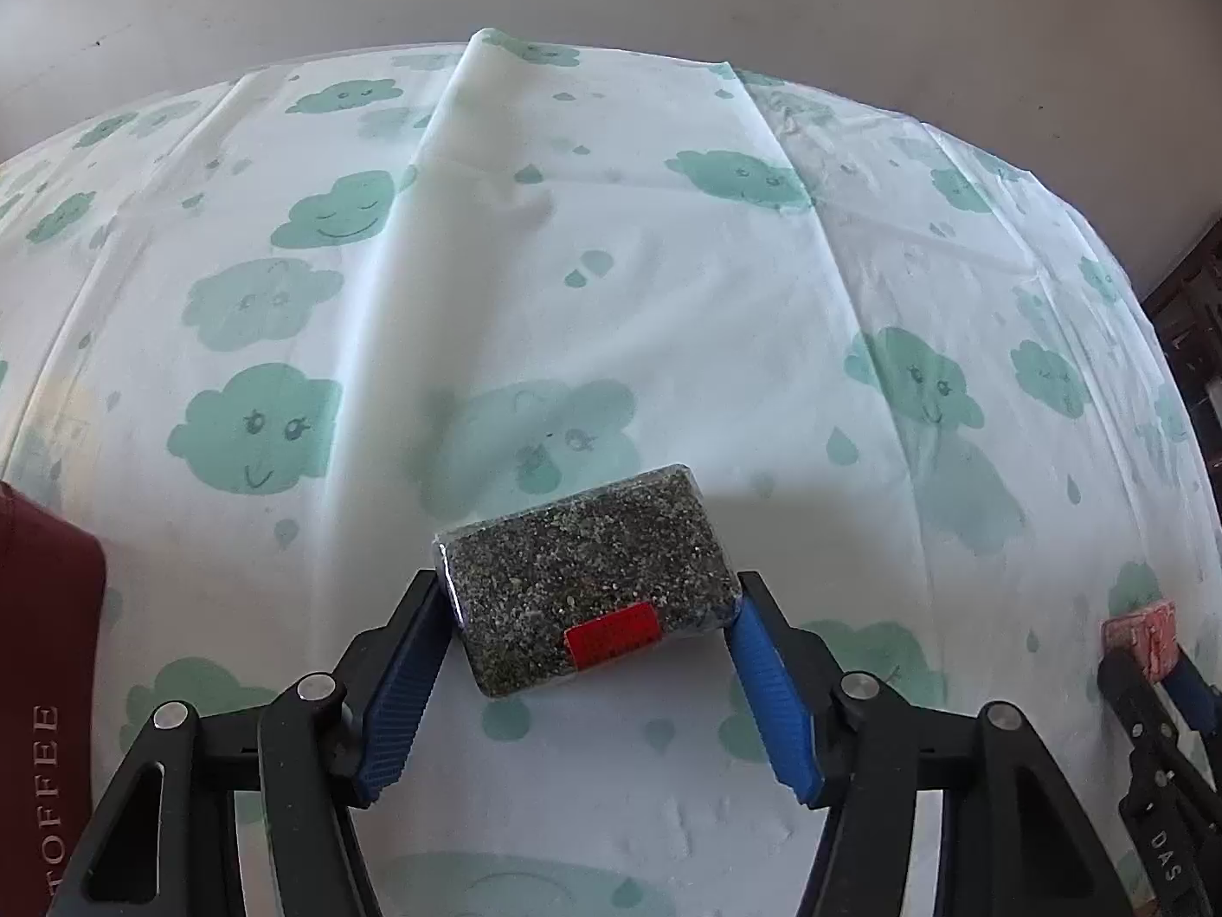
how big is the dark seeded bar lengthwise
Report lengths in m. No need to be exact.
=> Estimated 0.05 m.
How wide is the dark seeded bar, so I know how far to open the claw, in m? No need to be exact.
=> The dark seeded bar: about 0.03 m.
